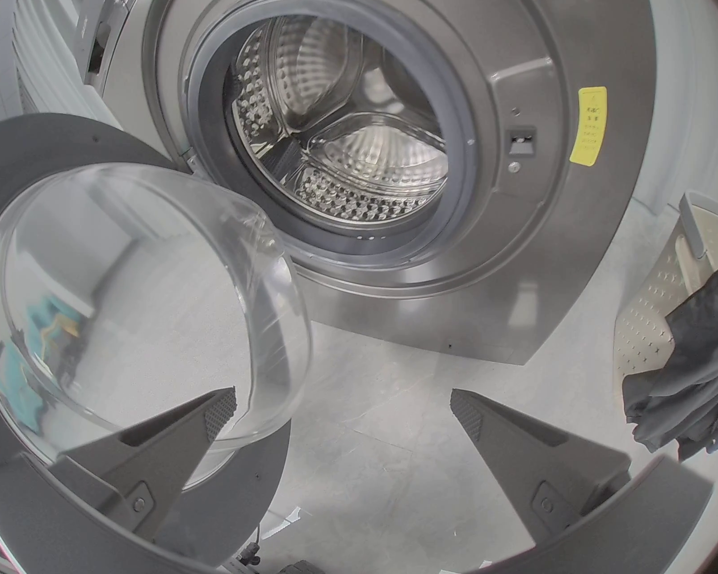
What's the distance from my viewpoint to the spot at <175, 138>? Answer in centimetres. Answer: 21.9 cm
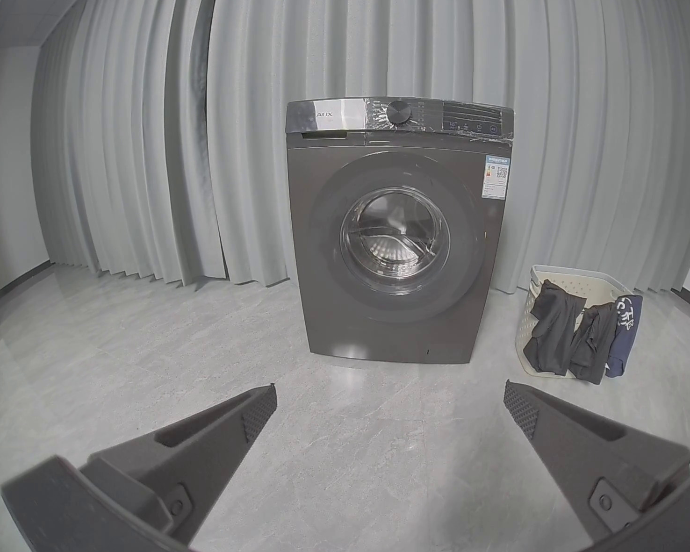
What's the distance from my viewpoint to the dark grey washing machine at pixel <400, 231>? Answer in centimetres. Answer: 63.0 cm
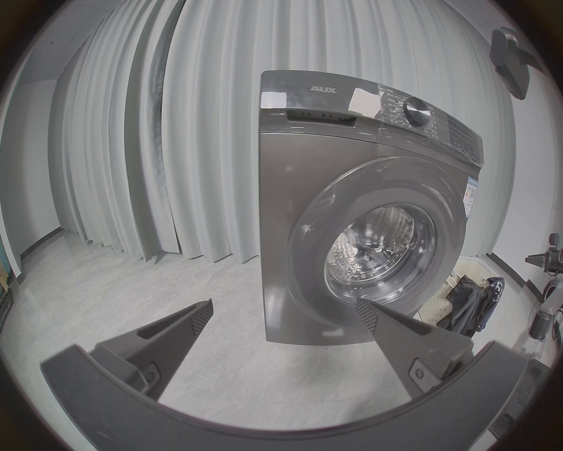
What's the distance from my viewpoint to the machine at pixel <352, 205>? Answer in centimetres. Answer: 25.8 cm
